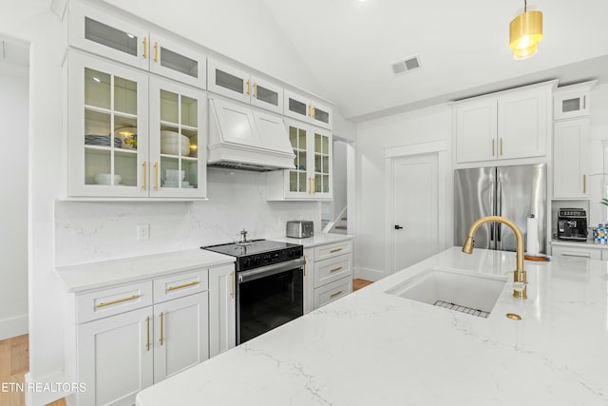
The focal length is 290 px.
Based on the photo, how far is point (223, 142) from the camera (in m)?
2.42

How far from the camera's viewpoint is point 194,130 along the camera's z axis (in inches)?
97.3

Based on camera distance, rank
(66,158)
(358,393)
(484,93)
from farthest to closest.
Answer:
(484,93), (66,158), (358,393)

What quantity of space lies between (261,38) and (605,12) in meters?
3.29

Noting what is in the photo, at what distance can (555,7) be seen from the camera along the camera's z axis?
2596mm

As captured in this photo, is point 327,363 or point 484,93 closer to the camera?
point 327,363

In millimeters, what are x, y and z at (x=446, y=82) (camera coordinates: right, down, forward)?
(1774, -1507, 3617)

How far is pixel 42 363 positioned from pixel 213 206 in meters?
1.67

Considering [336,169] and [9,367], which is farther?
[336,169]

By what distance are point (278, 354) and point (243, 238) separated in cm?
228

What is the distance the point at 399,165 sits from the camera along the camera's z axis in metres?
4.65

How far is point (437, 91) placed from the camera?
3.76 meters

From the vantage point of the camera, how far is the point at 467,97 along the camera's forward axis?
3.83 metres

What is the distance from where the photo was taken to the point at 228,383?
2.26ft

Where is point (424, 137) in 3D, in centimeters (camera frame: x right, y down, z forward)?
(178, -97, 429)

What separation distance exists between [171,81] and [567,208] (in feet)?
14.4

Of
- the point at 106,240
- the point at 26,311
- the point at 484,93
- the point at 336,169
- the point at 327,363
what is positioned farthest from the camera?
the point at 336,169

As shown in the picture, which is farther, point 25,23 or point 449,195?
point 449,195

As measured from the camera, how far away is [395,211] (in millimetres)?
4668

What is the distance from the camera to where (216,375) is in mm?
728

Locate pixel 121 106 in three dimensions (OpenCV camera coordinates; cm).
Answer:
(-130, -68, 206)

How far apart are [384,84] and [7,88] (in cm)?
423

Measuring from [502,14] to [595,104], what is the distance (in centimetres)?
175
